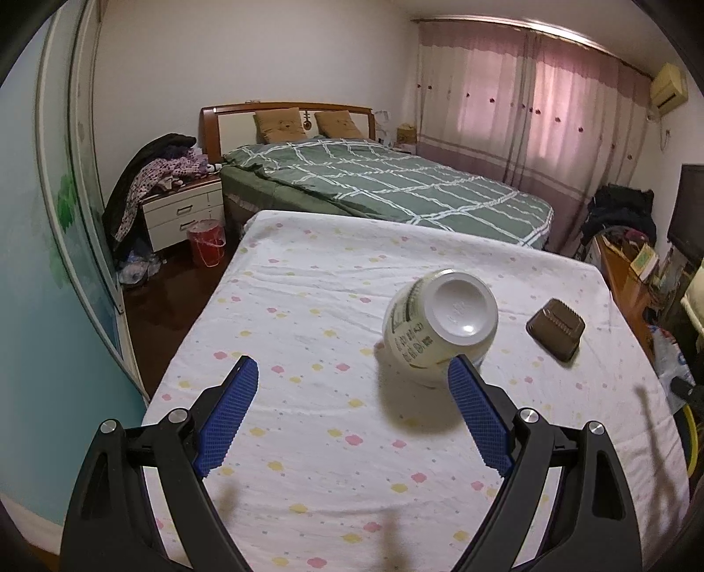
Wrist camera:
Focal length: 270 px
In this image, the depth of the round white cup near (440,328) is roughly 0.161 m.
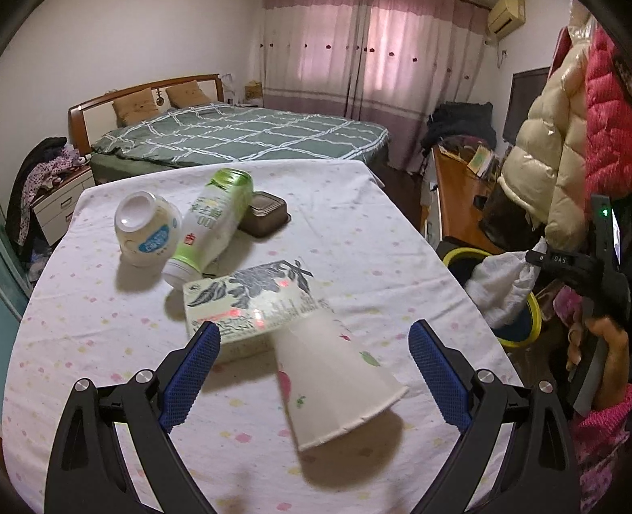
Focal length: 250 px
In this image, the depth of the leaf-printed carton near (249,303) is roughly 0.194 m.
